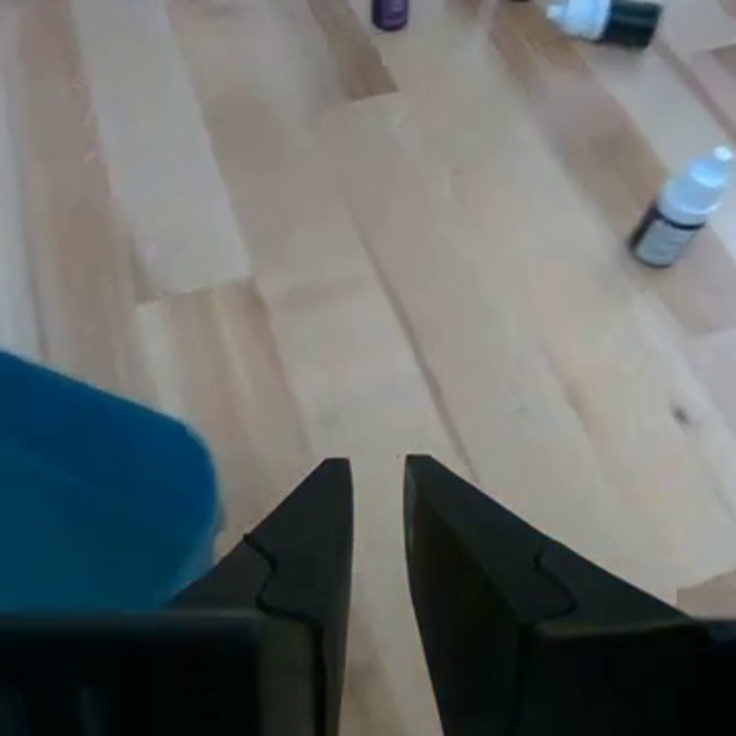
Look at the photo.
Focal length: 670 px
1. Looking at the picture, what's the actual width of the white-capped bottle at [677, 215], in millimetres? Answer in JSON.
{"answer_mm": 18}
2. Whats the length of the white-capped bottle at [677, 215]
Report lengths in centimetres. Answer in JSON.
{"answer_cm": 4.7}
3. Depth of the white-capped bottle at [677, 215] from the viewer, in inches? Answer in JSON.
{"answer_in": 9.0}
